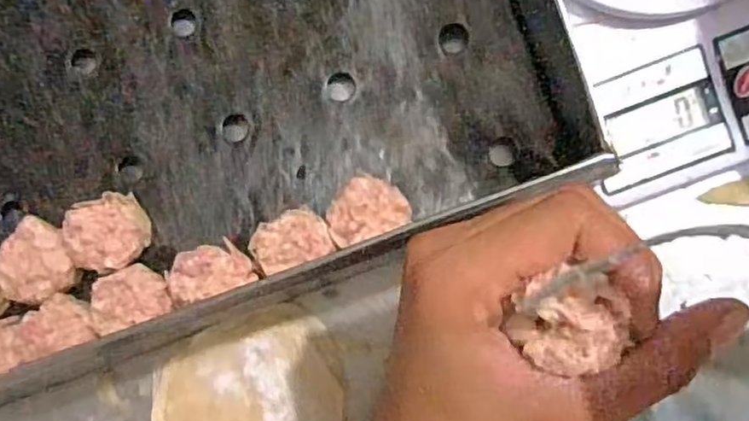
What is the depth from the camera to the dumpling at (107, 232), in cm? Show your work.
Edges: (61, 232), (153, 232)
Physical size parallel to the image plane ~ 4.9 cm
Size in the image = 153 - 61 = 92 px
Focal length ~ 630 px
Distance = focal length * physical size / size in the image = 630 * 4.9 / 92 = 33.6 cm
